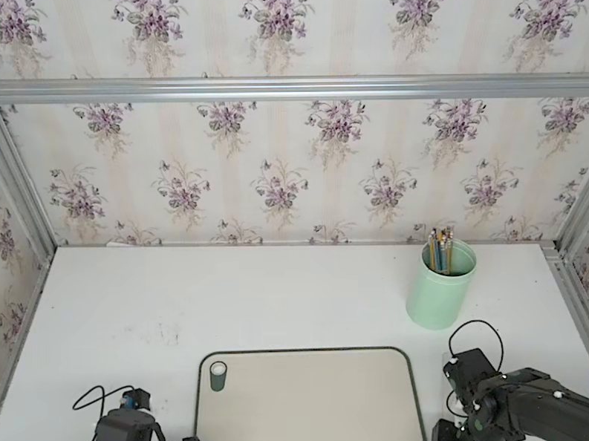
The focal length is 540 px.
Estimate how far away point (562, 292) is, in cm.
115.9
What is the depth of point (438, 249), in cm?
99.8
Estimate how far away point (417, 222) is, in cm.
124.0
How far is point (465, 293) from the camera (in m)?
1.054
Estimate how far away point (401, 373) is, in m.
1.012
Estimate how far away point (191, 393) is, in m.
0.986
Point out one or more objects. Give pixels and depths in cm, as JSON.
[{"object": "beige green-rimmed cutting board", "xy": [301, 422], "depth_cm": 94.5}, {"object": "mint green pencil cup", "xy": [437, 295], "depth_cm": 102.8}, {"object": "coloured pencils bundle", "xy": [440, 242], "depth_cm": 99.4}]
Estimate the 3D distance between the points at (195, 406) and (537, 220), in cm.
86.9
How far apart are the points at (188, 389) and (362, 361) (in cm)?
33.1
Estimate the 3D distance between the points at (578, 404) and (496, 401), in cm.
10.7
